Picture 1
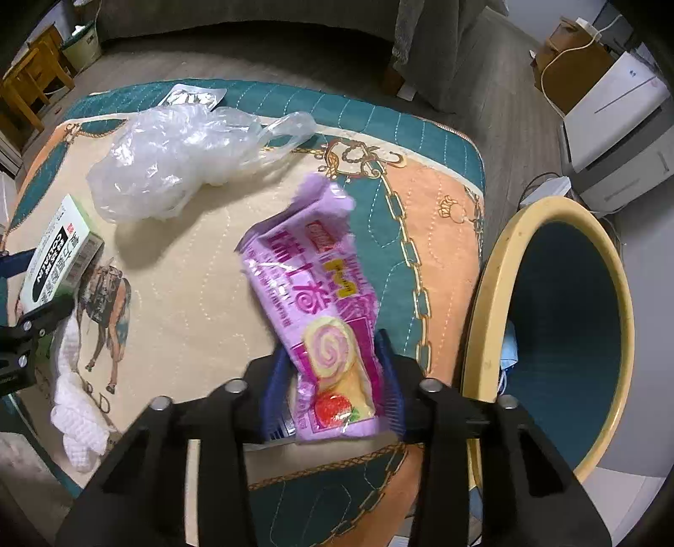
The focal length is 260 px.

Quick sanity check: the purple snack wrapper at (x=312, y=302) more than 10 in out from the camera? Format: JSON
{"result": false}
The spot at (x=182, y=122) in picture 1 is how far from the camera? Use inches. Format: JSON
{"result_in": 4.3}
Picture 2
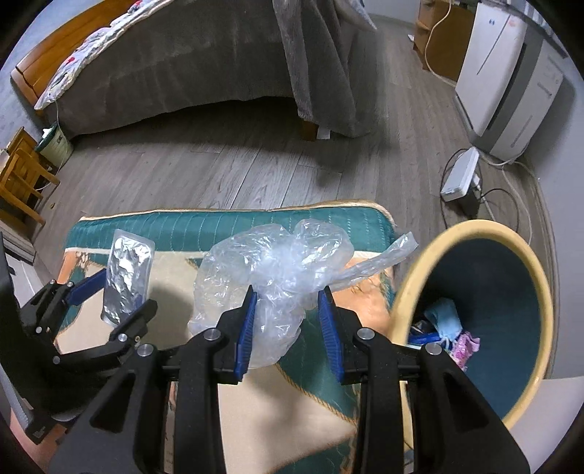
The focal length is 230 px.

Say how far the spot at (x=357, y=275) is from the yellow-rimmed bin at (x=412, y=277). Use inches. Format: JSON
{"result_in": 2.5}
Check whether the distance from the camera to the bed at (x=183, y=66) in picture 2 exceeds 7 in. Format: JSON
{"result": true}
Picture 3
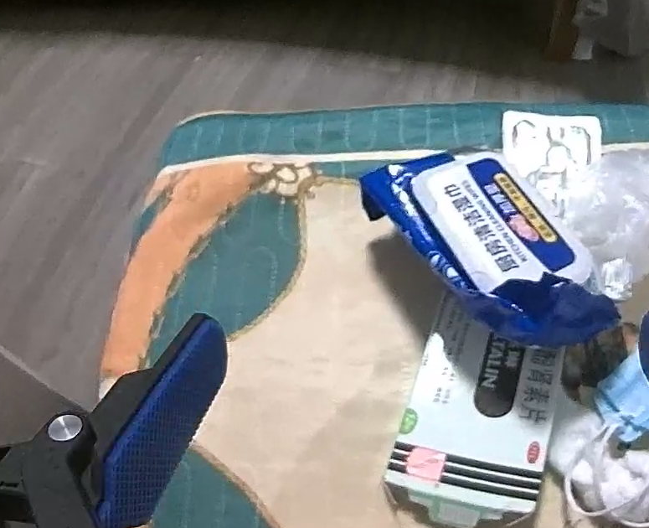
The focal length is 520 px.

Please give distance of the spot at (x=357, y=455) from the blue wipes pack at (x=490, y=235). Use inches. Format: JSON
{"result_in": 5.1}
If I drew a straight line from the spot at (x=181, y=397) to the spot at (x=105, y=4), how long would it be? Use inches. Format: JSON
{"result_in": 46.6}
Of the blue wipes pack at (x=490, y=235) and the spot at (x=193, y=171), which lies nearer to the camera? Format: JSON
{"result": "blue wipes pack at (x=490, y=235)"}
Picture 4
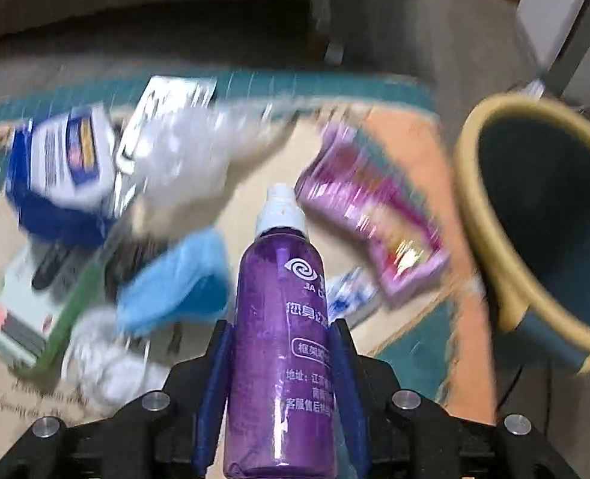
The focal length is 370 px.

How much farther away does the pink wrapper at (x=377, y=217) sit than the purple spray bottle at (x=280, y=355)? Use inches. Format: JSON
{"result_in": 5.1}
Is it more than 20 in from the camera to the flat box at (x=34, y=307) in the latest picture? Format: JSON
{"result": false}
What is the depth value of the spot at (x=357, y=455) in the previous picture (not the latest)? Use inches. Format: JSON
{"result_in": 9.9}
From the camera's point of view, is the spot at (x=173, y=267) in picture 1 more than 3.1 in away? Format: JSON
{"result": true}
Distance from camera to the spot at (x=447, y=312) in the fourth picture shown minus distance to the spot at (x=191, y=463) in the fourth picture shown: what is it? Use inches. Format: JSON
{"result_in": 6.2}
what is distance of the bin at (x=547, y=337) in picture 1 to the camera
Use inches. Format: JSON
{"result_in": 9.7}
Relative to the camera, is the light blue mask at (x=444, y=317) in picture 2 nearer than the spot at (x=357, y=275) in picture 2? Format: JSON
{"result": false}
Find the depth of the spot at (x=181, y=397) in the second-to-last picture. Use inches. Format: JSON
{"result_in": 3.9}
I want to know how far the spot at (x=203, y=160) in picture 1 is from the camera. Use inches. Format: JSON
{"result_in": 4.6}
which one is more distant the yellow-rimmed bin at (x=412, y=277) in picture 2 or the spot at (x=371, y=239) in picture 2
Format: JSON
{"result": "spot at (x=371, y=239) in picture 2"}
